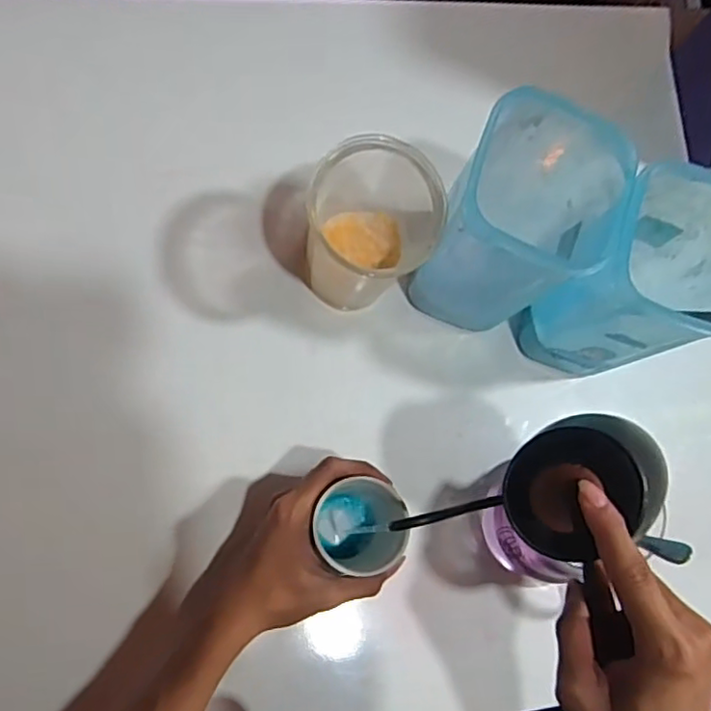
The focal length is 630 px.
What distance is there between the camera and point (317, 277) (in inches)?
19.43

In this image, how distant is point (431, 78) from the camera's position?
0.581m

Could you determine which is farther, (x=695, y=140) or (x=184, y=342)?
(x=695, y=140)

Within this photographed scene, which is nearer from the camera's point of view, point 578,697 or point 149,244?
point 578,697

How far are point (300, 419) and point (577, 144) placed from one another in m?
0.255

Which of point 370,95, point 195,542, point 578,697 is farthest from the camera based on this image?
point 370,95

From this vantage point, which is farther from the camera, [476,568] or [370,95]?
[370,95]

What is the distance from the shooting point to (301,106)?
567 millimetres

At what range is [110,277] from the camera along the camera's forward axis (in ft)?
1.597

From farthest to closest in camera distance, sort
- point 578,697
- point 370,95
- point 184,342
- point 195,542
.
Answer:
point 370,95 → point 184,342 → point 195,542 → point 578,697

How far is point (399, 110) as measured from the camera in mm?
575

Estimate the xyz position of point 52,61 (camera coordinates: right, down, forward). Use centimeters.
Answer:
(-22.7, -20.6, 51.8)

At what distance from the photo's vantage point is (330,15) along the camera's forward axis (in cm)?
55.2

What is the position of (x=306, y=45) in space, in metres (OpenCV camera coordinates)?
(-0.041, -0.227, 0.556)

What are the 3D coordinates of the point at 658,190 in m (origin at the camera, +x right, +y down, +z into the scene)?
(0.195, -0.098, 0.455)

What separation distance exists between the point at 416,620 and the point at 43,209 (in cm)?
42.1

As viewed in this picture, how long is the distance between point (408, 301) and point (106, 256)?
9.13 inches

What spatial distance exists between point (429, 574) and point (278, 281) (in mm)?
253

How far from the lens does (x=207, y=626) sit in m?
0.374

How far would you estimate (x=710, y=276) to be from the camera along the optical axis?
0.467 meters

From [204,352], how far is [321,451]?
4.55 inches

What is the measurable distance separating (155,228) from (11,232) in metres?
0.104

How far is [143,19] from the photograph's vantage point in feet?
1.741
